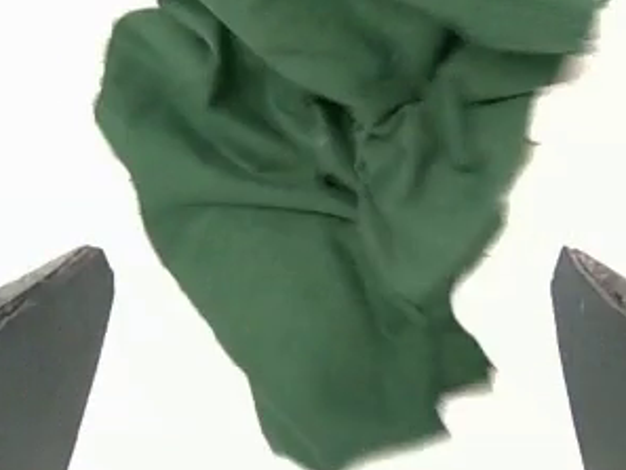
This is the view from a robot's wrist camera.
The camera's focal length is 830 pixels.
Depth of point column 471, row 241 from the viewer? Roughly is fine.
10 in.
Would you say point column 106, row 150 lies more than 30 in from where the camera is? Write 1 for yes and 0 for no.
0
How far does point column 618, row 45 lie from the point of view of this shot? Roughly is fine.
10 in.
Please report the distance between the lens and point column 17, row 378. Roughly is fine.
5 in.
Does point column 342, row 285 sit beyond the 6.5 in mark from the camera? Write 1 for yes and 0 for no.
1
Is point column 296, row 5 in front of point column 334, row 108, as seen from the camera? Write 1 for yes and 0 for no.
1
